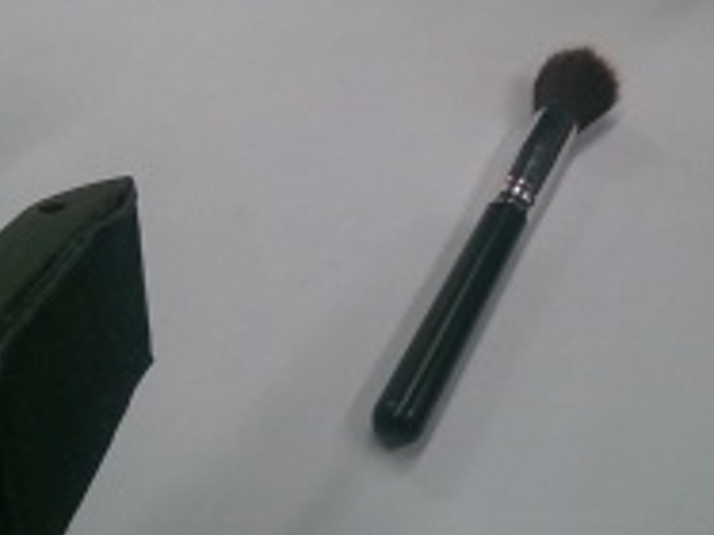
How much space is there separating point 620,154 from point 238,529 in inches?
6.57

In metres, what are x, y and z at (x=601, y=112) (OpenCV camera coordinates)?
(0.077, -0.049, 0.257)

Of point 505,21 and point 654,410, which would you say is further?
point 505,21

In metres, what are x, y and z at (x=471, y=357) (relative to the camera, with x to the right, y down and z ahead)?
(0.028, 0.022, 0.203)

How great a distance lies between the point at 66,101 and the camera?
231 mm

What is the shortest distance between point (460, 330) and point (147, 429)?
0.242 ft

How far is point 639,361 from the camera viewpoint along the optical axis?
21.1 cm

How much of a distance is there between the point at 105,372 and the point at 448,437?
0.365 feet

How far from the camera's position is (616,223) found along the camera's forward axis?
241 millimetres

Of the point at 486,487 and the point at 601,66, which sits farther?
the point at 601,66

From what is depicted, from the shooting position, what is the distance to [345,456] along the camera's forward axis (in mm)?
181

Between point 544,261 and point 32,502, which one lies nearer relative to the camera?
point 32,502

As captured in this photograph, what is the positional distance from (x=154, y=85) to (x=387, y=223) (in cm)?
8.1

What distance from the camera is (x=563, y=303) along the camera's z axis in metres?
0.218

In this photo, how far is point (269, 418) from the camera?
18.4cm

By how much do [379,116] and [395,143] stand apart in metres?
0.012

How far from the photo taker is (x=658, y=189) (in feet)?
0.834

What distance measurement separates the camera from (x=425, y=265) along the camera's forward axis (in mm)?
218

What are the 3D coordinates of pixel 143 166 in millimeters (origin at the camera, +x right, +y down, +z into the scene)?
(-57, -27, 222)

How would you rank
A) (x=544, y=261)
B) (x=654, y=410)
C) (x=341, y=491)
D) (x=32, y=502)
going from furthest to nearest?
(x=544, y=261) → (x=654, y=410) → (x=341, y=491) → (x=32, y=502)

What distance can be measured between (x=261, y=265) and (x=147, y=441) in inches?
2.08

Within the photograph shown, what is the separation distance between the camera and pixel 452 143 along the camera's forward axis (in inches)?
9.82

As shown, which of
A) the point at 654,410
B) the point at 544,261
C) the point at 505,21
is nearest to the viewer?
the point at 654,410
